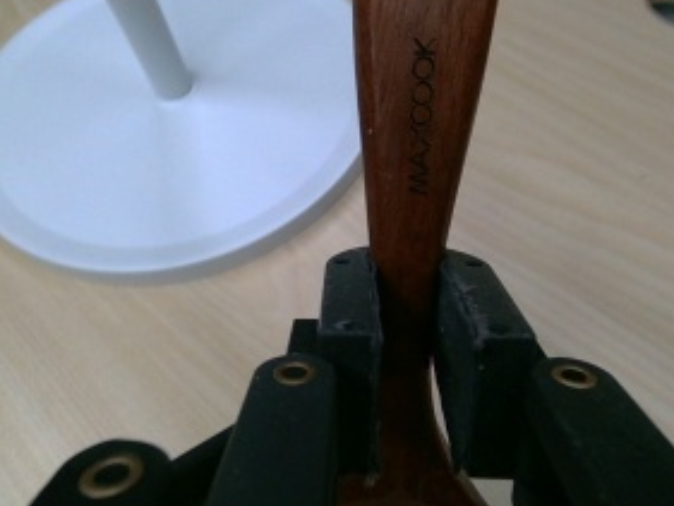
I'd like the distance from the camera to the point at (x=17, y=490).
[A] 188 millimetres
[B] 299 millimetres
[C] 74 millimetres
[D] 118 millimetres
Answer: [A]
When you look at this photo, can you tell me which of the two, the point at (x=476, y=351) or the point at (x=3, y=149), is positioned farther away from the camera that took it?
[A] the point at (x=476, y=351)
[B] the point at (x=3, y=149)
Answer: [B]
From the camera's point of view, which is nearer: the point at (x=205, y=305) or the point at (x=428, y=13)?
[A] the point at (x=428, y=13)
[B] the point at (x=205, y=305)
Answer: [A]
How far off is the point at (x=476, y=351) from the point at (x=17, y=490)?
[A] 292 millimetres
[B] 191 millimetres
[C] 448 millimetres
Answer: [B]
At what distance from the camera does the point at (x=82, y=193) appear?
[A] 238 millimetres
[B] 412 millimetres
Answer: [A]
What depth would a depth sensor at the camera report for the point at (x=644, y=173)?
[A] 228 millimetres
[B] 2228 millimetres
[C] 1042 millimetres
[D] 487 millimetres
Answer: [A]
